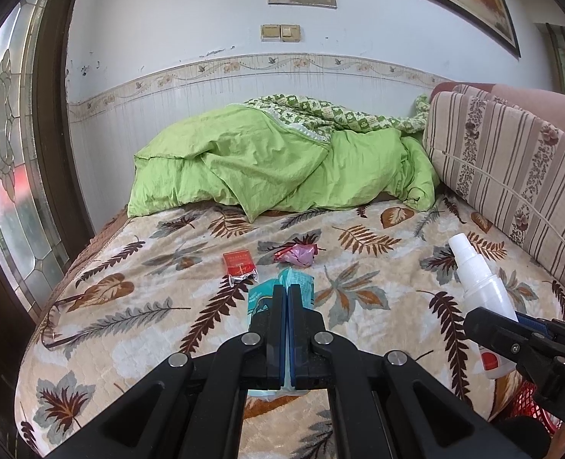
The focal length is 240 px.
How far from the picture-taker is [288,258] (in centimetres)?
46.0

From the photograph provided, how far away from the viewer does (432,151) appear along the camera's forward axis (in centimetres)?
68.7

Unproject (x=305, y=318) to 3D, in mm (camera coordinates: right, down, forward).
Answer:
(9, 37, 91)

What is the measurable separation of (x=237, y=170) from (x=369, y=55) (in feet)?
2.885

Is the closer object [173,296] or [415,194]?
[173,296]

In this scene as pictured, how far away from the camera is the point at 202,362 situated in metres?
0.069

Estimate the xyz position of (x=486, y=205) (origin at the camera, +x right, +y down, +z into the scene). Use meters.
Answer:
(0.640, -0.075, 0.525)

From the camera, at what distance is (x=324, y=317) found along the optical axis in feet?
1.125

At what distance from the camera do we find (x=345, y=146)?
0.748 meters

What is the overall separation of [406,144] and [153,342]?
0.963 metres

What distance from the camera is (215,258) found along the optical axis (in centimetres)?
47.8

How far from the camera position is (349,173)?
2.348 ft

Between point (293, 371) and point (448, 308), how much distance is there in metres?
0.376

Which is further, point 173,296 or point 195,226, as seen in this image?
point 195,226

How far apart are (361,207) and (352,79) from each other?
2.118 ft

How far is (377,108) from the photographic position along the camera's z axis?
3.144 ft

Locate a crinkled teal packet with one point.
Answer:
(300,283)
